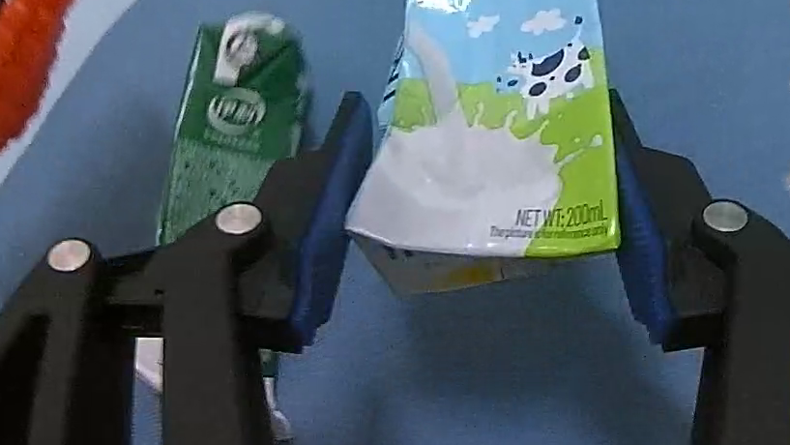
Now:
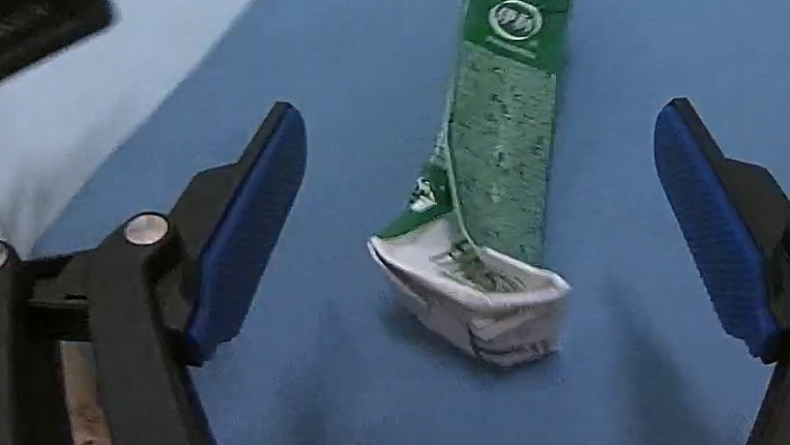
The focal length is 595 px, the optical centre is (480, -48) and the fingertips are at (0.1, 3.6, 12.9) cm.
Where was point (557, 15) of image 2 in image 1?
[283, 101]
